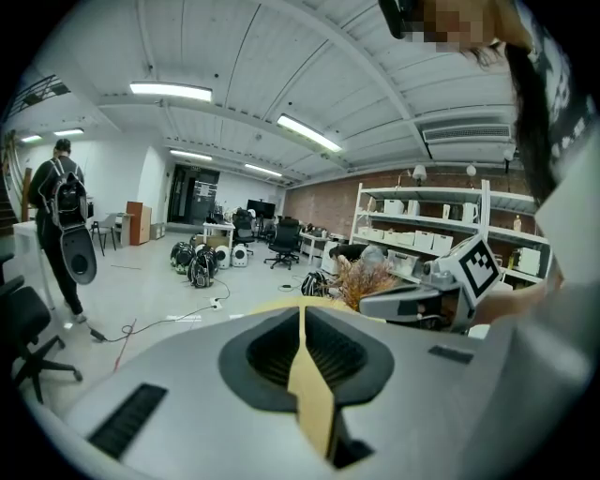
**Question:** Would the spot at pixel (265, 282) be more than 1 m from the camera in this shot?
**Answer:** yes

**Question:** Give the depth of the spot at pixel (239, 287) relative to the camera. Reply in plain English.
**Answer:** Around 1.87 m.

**Question:** Which lies at the greater depth: the spot at pixel (306, 195) or the spot at pixel (336, 145)? Reply in plain English.
**Answer:** Farther: the spot at pixel (306, 195)

**Question:** The spot at pixel (212, 245) closer than 1 m to the lens?
**Answer:** no

